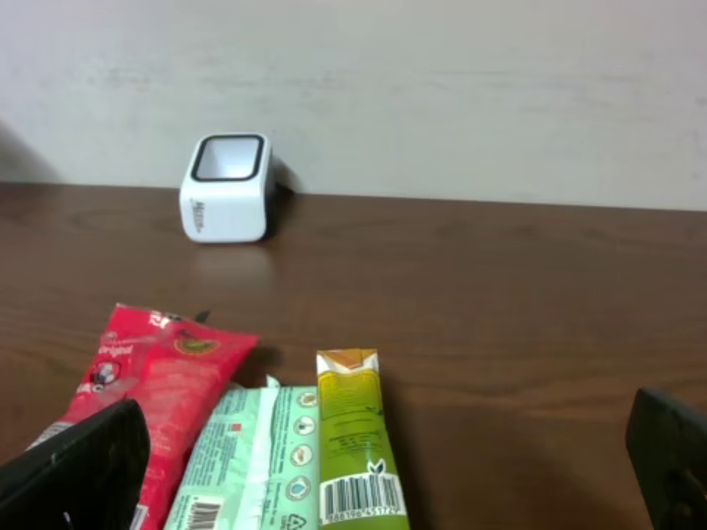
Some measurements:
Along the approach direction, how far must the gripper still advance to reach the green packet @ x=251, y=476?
Counting only the direction the gripper points, the green packet @ x=251, y=476 is ahead of the jaw tips by 0.108 m.

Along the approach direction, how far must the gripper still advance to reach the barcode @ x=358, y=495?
Counting only the direction the gripper points, the barcode @ x=358, y=495 is ahead of the jaw tips by 0.070 m.

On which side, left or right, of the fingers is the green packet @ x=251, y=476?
Relative to the end effector, the green packet @ x=251, y=476 falls on the left.

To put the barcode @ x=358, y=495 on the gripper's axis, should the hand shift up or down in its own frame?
For pointing at the barcode @ x=358, y=495, the required vertical shift in the gripper's own frame is down.

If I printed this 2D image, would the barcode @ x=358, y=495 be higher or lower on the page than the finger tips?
In the 2D image, the barcode @ x=358, y=495 appears lower than the finger tips.

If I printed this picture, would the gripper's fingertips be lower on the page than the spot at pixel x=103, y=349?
Yes.

